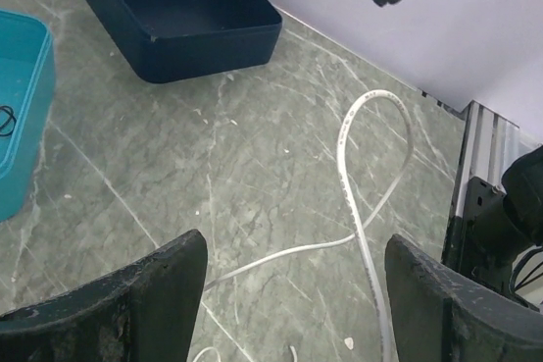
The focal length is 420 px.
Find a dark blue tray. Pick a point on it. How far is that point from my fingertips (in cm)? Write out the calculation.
Where the fingertips would meet: at (294, 240), depth ≈ 14.9 cm
Dark blue tray: at (186, 16), depth ≈ 55.2 cm
Ahead = object depth - fingertip depth = 55.2 - 14.9 = 40.3 cm
Right of the fingertips ≈ -15.8 cm
Down from the fingertips ≈ -24.6 cm
Straight-line distance = √(ahead² + right² + down²) = √(40.3² + (-15.8)² + (-24.6)²) = 49.8 cm
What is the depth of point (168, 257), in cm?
11.3
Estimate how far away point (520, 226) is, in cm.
44.6
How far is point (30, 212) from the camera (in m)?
0.337
